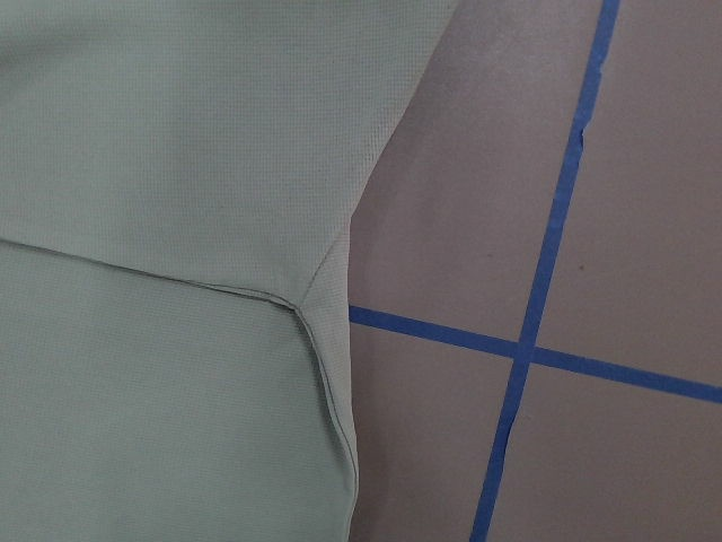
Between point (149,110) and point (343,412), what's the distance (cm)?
They're about 21.0 cm apart.
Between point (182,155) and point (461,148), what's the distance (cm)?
They're about 16.5 cm apart.
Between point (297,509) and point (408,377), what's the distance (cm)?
They're about 10.5 cm apart.
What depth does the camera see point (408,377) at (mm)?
314 mm, roughly.
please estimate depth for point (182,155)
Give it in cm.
Around 30.7 cm.
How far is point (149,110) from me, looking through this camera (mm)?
Roughly 306 mm from the viewpoint.
